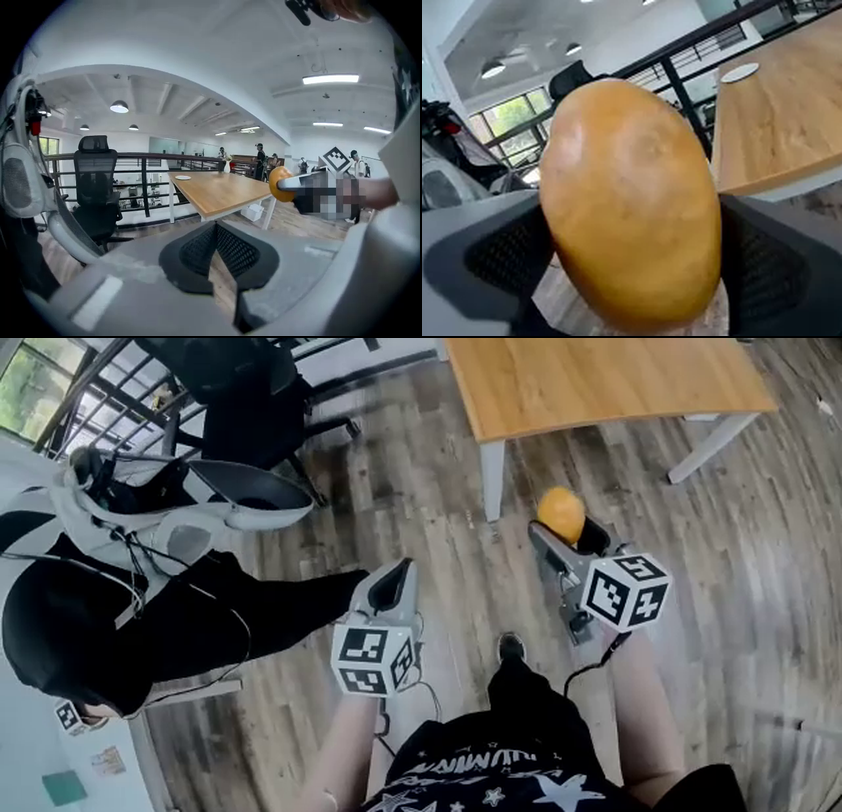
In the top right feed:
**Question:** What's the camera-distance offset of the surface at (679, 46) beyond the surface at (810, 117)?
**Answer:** ~0.8 metres

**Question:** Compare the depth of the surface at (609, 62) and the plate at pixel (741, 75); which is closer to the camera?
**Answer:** the plate at pixel (741, 75)

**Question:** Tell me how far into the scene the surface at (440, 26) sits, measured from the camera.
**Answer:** ~1.8 metres

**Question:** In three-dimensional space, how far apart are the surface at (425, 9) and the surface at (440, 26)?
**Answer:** ~0.3 metres

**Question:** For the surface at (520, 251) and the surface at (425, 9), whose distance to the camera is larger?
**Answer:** the surface at (425, 9)

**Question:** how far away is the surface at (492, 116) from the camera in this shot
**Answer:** ~5.6 metres

